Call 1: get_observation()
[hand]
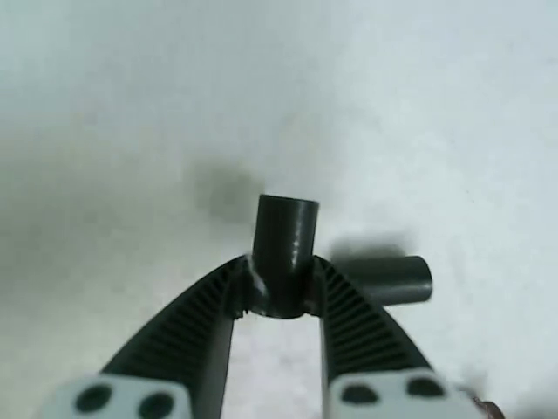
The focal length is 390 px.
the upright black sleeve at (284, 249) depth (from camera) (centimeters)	11.7
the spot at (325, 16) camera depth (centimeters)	13.6
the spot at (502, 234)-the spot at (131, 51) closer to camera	spot at (131, 51)
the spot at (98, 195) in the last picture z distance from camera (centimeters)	13.4
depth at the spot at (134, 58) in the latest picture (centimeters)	13.0
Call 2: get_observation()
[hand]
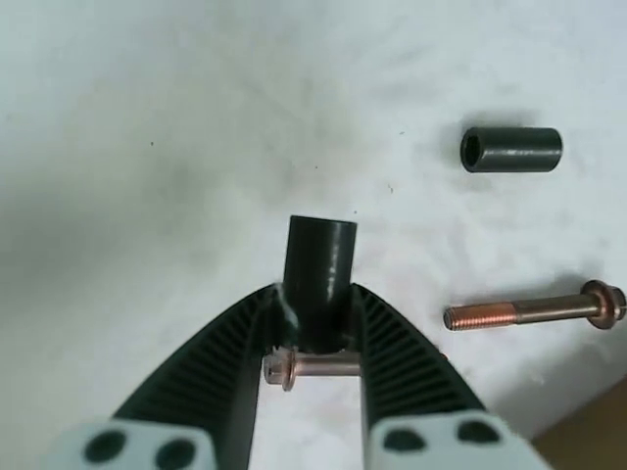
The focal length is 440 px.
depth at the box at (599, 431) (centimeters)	17.8
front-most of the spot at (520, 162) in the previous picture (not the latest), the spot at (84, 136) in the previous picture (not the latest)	spot at (84, 136) in the previous picture (not the latest)
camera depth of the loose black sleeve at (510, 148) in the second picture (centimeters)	16.5
